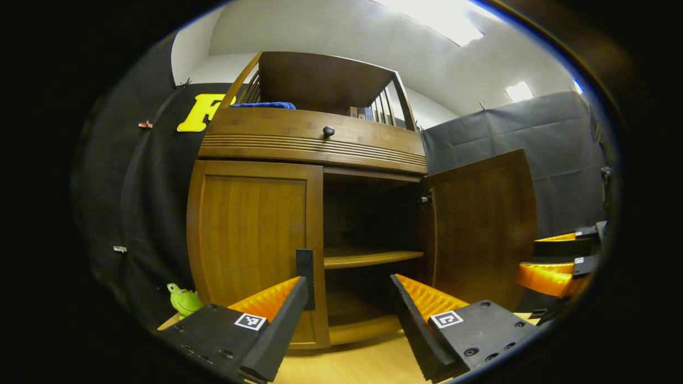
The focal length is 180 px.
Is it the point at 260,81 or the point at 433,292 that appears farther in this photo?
the point at 260,81

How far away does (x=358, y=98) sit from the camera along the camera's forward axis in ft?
2.647

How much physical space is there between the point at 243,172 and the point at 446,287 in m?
0.533

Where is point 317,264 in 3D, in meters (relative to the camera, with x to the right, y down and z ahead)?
(-0.047, 0.160, 0.319)

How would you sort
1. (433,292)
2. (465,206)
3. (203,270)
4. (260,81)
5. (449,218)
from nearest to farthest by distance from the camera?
(433,292) → (203,270) → (465,206) → (449,218) → (260,81)

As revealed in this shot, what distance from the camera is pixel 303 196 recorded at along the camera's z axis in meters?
0.343

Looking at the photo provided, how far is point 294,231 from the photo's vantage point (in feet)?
1.067

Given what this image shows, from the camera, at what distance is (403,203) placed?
0.526 metres

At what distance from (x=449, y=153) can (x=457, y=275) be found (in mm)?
1144

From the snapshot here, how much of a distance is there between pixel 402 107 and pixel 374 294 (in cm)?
90.2

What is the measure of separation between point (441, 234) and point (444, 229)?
0.019m

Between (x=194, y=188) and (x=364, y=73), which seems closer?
(x=194, y=188)

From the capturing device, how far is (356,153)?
0.396m

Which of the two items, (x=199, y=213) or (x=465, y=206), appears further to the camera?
(x=465, y=206)

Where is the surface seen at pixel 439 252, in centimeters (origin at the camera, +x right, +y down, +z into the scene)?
(23.6, 16.6, 36.1)

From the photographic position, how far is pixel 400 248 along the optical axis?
1.647ft

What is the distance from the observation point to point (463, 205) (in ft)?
1.048

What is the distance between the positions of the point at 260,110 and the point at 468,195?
0.519 metres

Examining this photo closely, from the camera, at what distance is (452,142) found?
1.125m

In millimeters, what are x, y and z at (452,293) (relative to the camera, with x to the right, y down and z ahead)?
(255, 265, 289)

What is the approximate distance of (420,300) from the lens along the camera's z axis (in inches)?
3.52

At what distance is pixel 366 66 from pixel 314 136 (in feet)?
1.811

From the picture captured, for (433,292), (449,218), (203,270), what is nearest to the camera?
(433,292)
